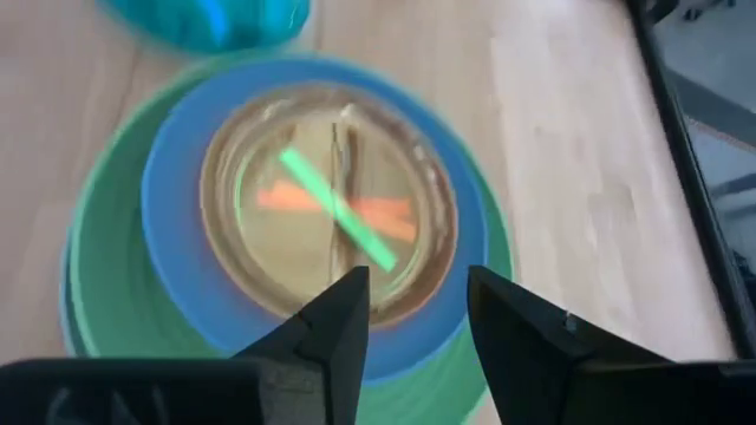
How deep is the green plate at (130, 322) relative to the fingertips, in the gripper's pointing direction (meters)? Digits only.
0.042

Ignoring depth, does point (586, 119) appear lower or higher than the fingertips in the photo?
higher

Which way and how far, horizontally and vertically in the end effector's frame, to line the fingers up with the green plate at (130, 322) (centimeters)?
11.9 to the left, 4.7 down

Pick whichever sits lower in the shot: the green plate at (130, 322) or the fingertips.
the green plate at (130, 322)

